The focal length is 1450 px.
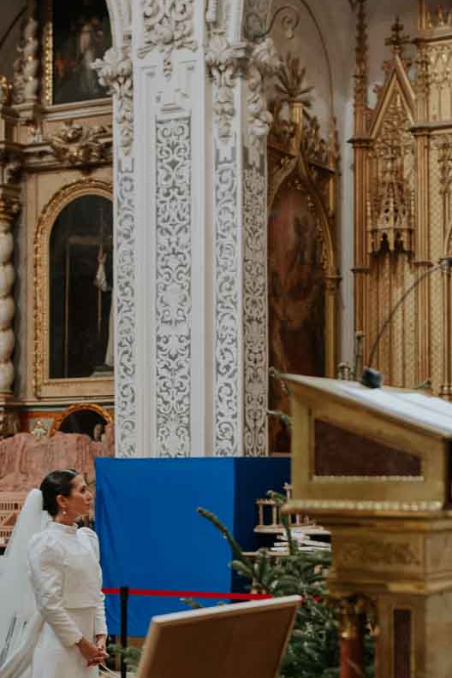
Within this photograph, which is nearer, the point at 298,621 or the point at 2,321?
the point at 298,621

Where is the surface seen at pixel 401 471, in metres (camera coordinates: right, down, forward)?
(0.35, 0.26, 2.87)

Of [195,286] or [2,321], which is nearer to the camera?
[195,286]

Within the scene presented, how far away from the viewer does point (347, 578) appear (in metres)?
2.91

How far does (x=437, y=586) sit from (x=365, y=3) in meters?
13.5

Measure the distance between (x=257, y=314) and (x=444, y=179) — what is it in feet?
11.4

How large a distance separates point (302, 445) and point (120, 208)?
1027 centimetres

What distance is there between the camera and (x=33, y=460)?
15.1m

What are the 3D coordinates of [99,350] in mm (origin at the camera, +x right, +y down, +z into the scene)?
(-1385, 140, 16150)

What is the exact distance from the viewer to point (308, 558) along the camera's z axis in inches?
163

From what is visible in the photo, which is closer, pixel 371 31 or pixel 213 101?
pixel 213 101

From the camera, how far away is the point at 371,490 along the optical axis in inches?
113

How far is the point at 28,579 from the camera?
6670 millimetres

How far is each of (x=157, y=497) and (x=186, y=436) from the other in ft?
1.98

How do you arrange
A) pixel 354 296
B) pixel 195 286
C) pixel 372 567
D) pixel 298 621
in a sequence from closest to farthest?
pixel 372 567 → pixel 298 621 → pixel 195 286 → pixel 354 296

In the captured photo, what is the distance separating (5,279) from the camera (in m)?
16.7

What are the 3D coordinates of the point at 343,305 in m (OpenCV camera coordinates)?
(1.26, -0.35, 15.59)

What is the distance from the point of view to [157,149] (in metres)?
12.9

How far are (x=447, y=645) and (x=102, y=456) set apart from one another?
12172mm

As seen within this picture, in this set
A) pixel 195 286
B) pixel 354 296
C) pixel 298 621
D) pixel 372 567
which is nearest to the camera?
pixel 372 567

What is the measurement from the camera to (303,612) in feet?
13.2

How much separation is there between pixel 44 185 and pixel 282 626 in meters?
13.9

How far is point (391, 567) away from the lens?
2874 millimetres
